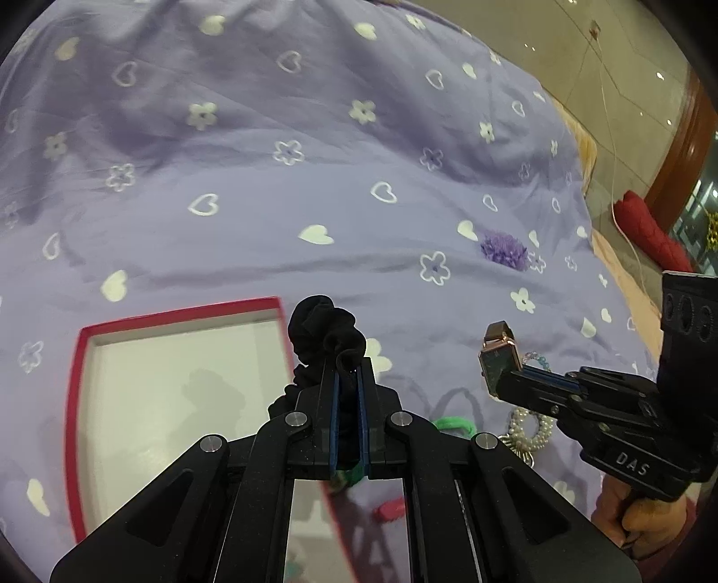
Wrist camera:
Farther one, the point at <142, 205> or the watch near <501, 363>?
It's the point at <142, 205>.
How far from the camera would you say the black scrunchie near <326, 330> is?
That's 126 millimeters.
Which one's further back, the point at <385, 283> or the point at <427, 127>?
The more distant is the point at <427, 127>.
need distance the watch near <501, 363> to the black scrunchie near <326, 330>
I'd say 106 millimeters.
Which is farther away in this picture, the point at <358, 84> or the point at <426, 397>?
The farther one is the point at <358, 84>.
What depth would a depth sensor at the camera report for the point at <170, 417>?
Depth: 177 millimeters.
